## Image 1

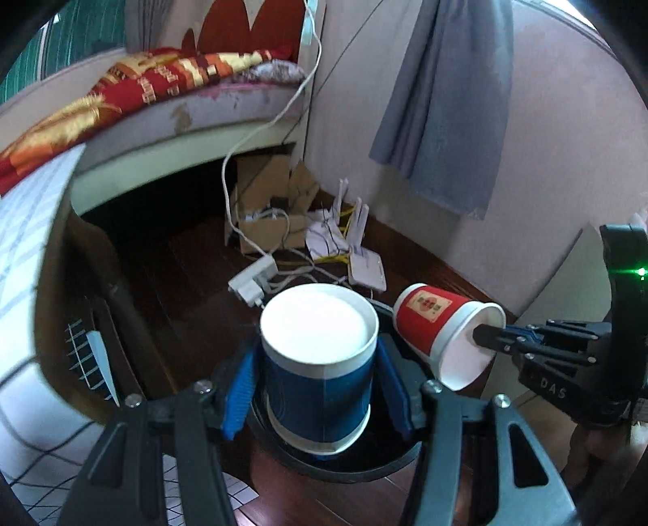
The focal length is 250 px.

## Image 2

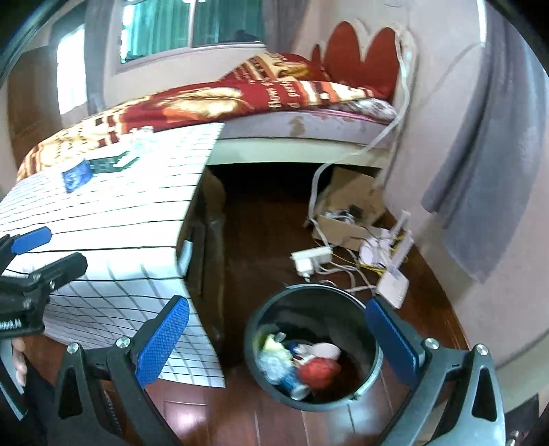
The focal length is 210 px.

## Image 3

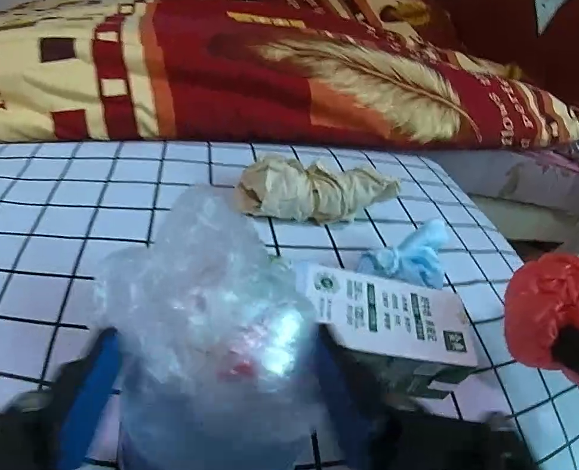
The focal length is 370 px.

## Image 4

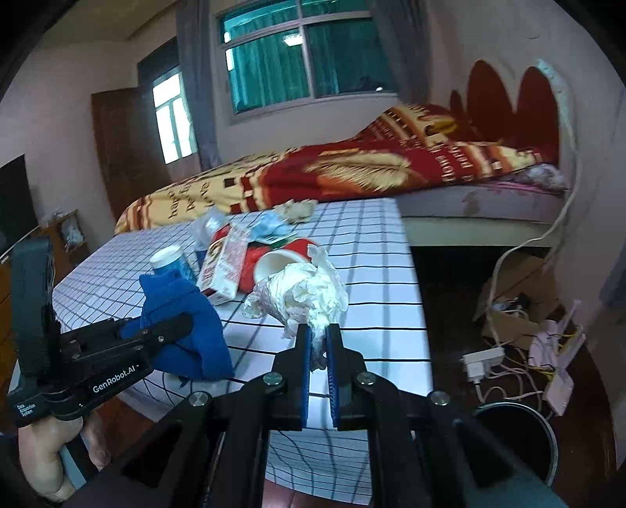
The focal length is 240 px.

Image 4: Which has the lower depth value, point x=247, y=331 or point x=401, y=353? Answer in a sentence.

Measured from the camera, the closer of point x=247, y=331 and point x=401, y=353 is point x=401, y=353.

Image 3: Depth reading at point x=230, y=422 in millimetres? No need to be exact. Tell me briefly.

Along the camera's viewing axis, point x=230, y=422 is 92 mm out.

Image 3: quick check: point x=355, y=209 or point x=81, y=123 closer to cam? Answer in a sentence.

Comparing how far point x=355, y=209 and point x=81, y=123 are from the camera, the nearer is point x=355, y=209.

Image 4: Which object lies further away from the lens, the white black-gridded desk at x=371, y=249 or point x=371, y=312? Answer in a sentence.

Between the white black-gridded desk at x=371, y=249 and point x=371, y=312, the greater distance from the camera belongs to the white black-gridded desk at x=371, y=249.

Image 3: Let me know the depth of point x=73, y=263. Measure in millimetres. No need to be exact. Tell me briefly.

In camera coordinates, point x=73, y=263 has a depth of 207 mm.

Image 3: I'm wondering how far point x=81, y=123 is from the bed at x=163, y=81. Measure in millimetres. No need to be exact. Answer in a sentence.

Point x=81, y=123 lies at a distance from the bed at x=163, y=81 of about 103 mm.

